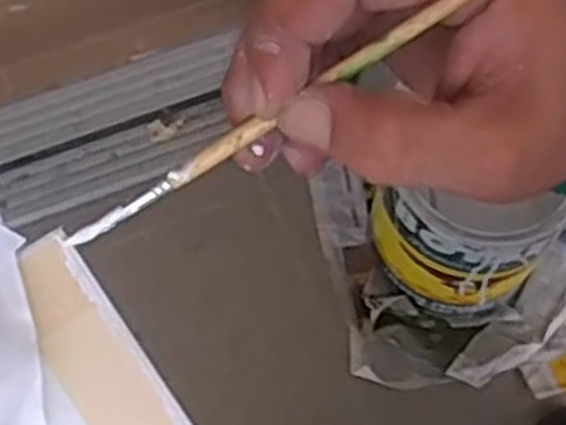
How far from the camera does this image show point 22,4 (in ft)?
3.326

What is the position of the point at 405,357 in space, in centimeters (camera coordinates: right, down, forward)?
(11.8, 14.0, 87.6)

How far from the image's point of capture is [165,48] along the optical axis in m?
0.974

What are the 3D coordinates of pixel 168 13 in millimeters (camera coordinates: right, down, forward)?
(-129, -223, 1017)

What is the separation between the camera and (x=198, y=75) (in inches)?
37.62

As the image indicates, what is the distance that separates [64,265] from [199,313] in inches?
24.12

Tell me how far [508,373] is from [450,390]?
2.28 inches

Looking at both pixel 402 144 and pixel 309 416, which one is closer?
pixel 402 144

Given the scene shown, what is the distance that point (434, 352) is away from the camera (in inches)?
34.59

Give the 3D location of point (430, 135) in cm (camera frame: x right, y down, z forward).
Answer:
(3.8, -2.0, 23.5)

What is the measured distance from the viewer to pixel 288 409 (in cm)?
87.2

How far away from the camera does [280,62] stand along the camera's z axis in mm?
234

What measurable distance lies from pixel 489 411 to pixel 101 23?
1.943 ft

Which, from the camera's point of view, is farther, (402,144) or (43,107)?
(43,107)

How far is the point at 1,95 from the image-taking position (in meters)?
0.960

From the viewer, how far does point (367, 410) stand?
2.868 feet

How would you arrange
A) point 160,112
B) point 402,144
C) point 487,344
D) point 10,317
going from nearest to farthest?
point 402,144 < point 10,317 < point 487,344 < point 160,112

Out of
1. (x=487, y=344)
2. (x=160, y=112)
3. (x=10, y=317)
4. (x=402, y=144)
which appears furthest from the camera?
(x=160, y=112)

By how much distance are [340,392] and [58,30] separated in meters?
0.509

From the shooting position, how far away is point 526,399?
34.06 inches

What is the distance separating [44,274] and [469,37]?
0.470 feet

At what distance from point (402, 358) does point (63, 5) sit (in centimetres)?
54.3

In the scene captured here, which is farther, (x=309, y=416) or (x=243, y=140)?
(x=309, y=416)
